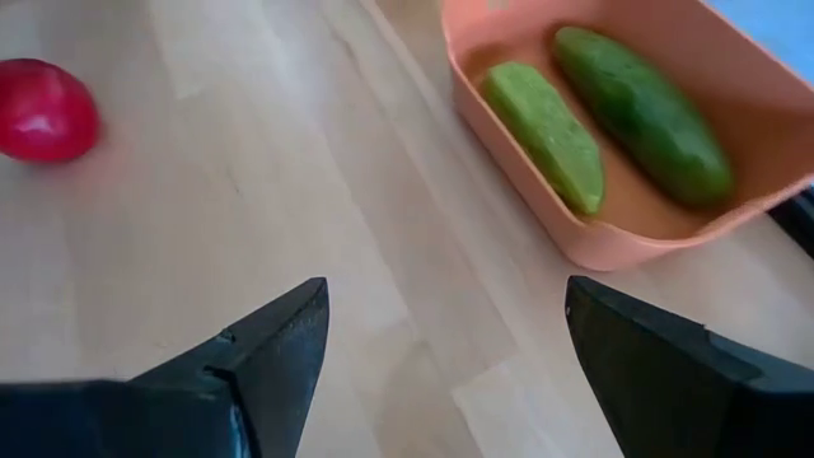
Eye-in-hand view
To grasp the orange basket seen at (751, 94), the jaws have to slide right.
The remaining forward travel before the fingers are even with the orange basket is 15.6 cm.
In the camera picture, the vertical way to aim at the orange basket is up.
